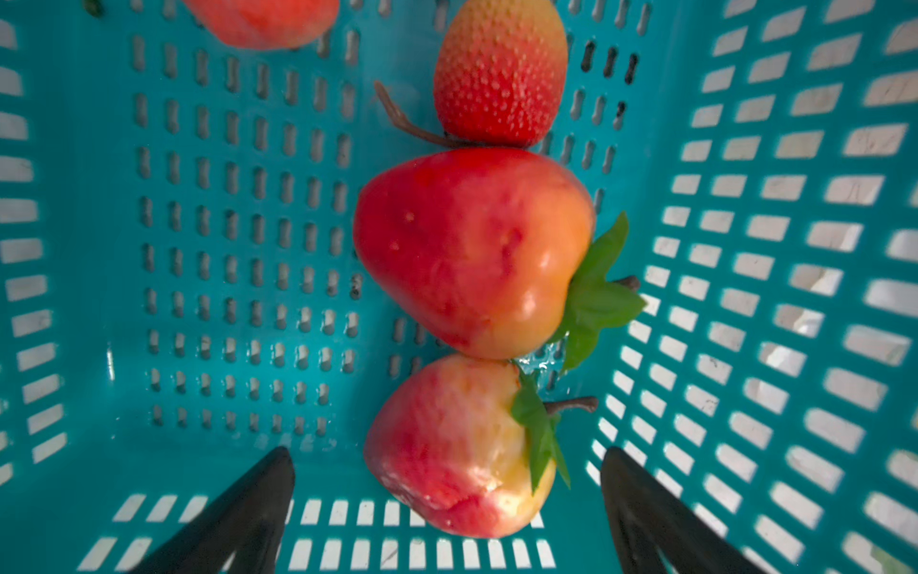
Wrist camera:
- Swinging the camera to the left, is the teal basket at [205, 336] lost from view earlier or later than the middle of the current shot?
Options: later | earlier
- later
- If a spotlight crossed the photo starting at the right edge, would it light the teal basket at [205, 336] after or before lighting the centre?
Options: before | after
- after
